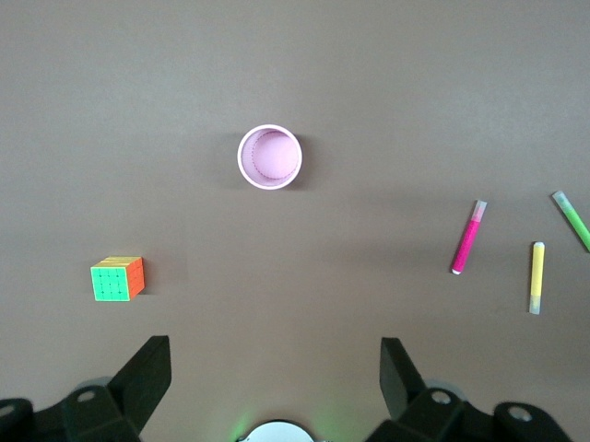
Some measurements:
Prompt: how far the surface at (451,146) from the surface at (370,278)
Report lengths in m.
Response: Close to 0.261 m.

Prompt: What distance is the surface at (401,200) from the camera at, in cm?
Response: Close to 60.6 cm.

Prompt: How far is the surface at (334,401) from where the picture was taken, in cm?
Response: That's 69.2 cm.

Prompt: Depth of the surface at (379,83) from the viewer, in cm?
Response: Looks like 56.8 cm.

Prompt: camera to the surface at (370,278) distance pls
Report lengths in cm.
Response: Depth: 63.7 cm.

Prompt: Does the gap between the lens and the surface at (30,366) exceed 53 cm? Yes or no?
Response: Yes.

